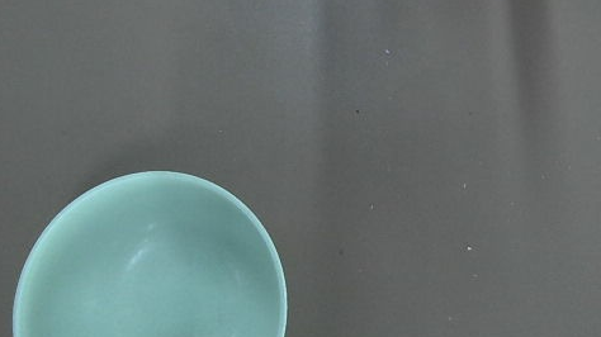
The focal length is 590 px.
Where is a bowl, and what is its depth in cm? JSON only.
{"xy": [148, 308], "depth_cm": 33.6}
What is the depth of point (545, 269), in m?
0.341
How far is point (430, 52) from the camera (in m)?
0.374
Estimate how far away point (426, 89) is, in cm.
36.8
